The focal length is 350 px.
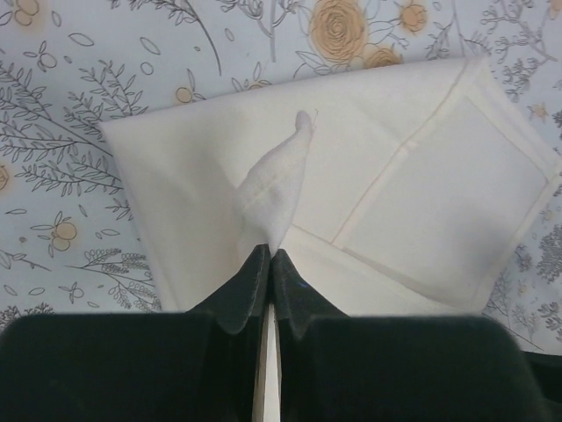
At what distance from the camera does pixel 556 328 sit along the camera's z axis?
1.163 ft

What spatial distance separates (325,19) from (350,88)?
1.68 inches

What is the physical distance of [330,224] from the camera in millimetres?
231

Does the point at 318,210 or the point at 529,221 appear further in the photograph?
the point at 529,221

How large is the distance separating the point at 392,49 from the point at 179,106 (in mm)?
143

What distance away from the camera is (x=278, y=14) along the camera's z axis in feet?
0.639

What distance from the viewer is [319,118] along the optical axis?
0.209 m

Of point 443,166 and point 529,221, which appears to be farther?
point 529,221

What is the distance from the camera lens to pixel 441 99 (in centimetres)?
24.1

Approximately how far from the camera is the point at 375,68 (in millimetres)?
221

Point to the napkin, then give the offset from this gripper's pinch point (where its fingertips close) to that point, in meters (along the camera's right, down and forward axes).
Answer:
(395,176), offset (0.086, -0.044, 0.091)

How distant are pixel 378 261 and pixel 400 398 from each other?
0.774 ft

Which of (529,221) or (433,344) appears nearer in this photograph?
(433,344)

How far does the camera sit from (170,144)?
18.3 cm

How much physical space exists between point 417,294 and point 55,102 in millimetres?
276

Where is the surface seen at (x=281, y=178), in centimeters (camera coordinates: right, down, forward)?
(0.3, -1.5, 14.8)

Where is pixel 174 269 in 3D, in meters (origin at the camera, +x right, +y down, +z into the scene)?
(-0.059, 0.032, 0.202)

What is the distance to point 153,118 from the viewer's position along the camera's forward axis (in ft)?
0.590
